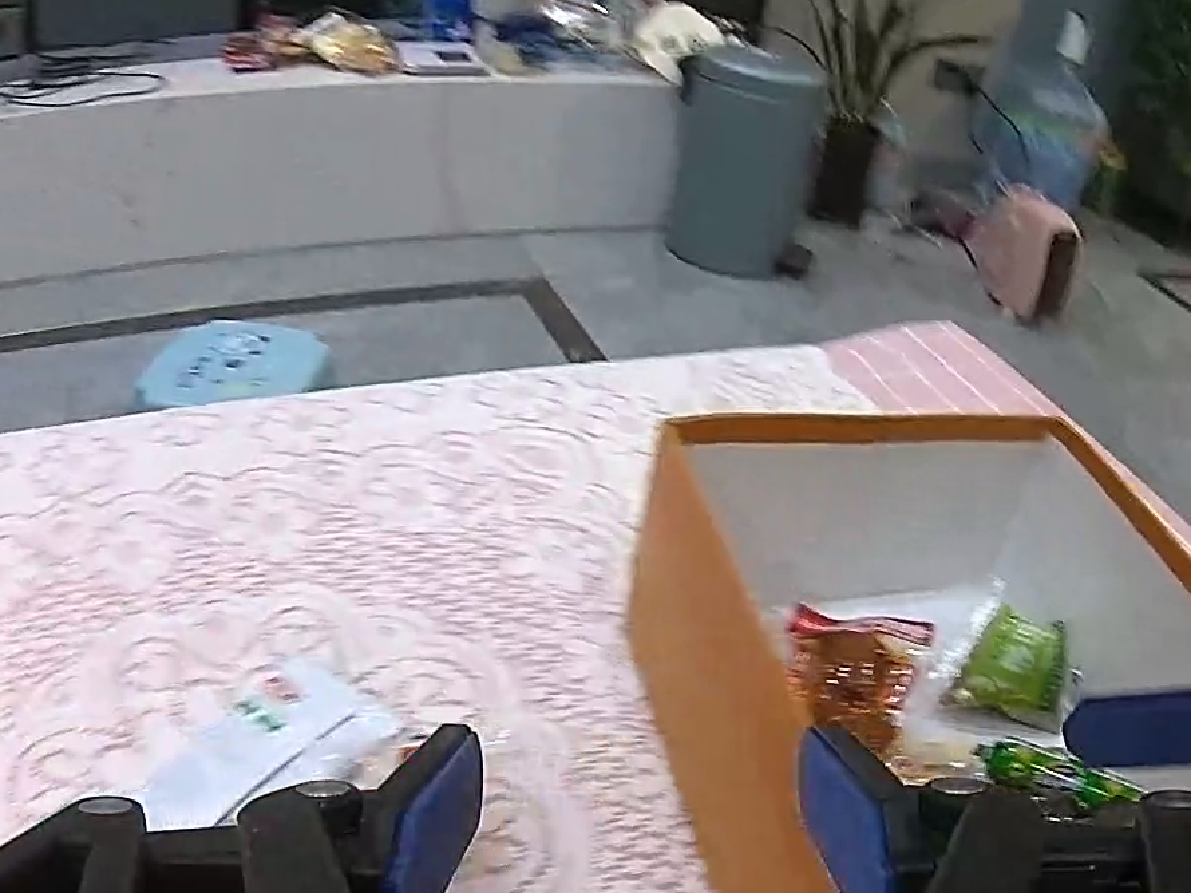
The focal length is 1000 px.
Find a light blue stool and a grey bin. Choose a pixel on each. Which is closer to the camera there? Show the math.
Light blue stool: at (234, 364), depth ~ 105.2 cm
Grey bin: at (743, 164), depth ~ 163.7 cm
Comparison: 105.2 < 163.7
Closer: light blue stool
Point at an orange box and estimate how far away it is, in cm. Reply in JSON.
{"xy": [703, 686], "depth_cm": 36.1}
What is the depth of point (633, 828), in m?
0.375
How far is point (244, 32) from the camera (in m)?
1.579
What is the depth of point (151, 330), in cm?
139.5
